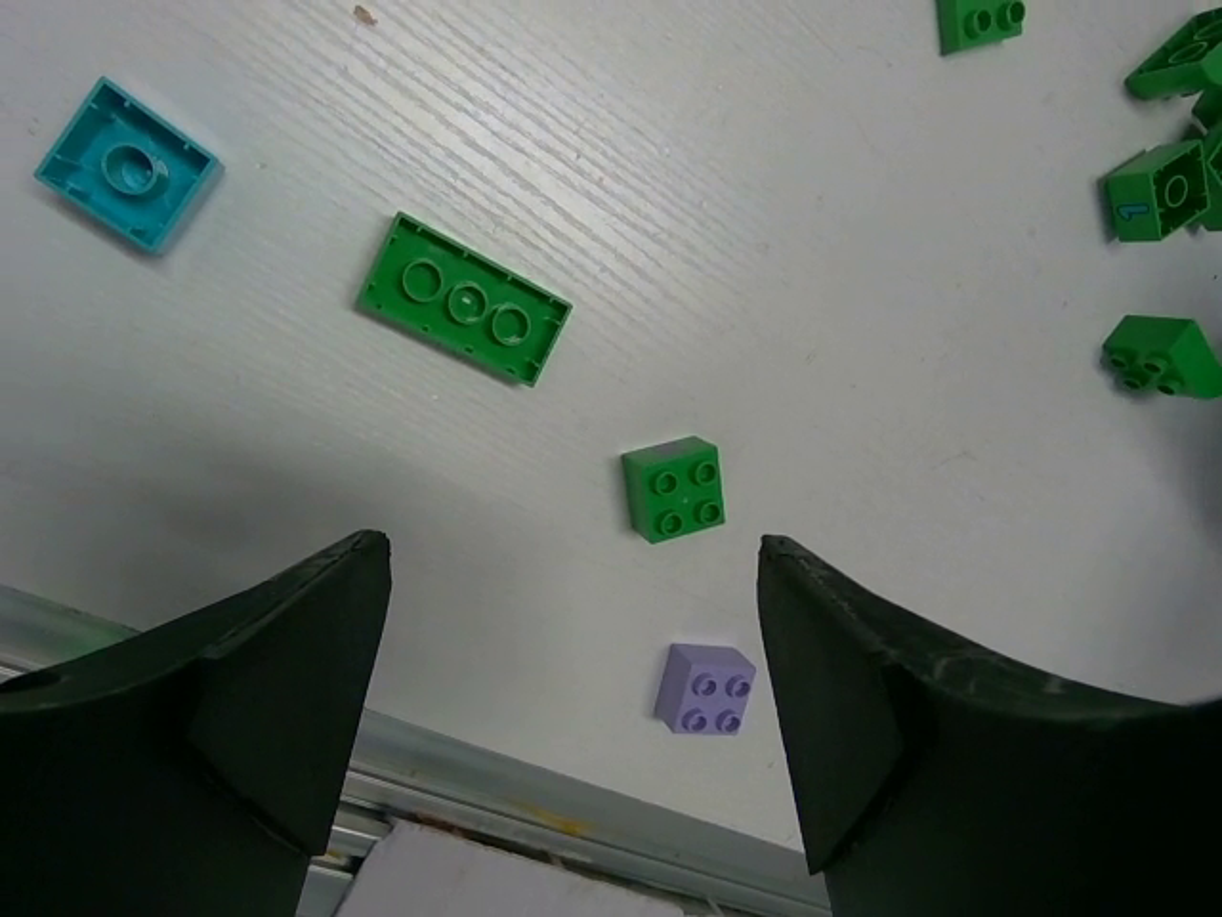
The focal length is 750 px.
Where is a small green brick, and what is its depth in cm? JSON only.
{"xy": [673, 478], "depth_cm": 27.5}
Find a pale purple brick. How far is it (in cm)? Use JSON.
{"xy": [707, 679], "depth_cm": 30.0}
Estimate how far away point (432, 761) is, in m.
0.295
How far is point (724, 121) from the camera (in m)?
0.269
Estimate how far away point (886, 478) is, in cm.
33.3
